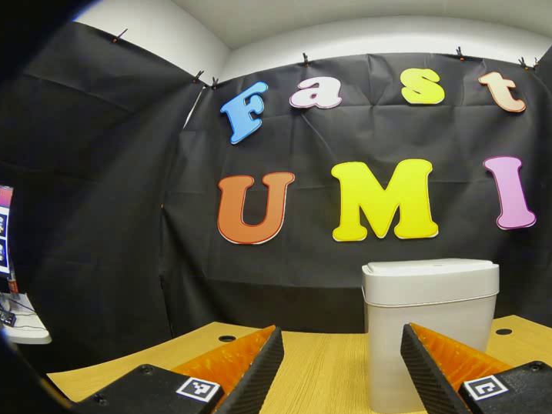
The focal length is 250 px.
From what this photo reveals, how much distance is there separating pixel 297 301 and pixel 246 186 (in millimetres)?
478

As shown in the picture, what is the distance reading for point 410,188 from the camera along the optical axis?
67.4cm

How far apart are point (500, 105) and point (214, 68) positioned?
1519 mm

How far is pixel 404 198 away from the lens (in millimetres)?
673

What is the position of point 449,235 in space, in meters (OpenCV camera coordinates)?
(0.513, 0.090, 0.594)

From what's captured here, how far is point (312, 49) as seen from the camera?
3.511 ft

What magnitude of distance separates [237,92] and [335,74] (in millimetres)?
465

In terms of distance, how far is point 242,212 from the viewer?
0.857 meters

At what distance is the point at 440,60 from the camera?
2.477 ft

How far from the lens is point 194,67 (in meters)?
1.155

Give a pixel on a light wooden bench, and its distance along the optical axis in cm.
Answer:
(319, 406), 27.5 cm

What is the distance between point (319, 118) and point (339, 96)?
0.484ft

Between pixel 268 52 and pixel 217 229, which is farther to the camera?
pixel 268 52

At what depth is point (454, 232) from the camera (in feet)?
1.933

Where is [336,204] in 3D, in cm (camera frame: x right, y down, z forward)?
(18.8, -1.0, 74.8)

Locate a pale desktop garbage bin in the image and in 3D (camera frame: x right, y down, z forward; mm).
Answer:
(431, 304), at (171, 127, 217)

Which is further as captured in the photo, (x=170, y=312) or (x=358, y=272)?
(x=170, y=312)

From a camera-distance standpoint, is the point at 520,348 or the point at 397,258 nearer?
the point at 520,348

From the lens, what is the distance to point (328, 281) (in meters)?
0.674
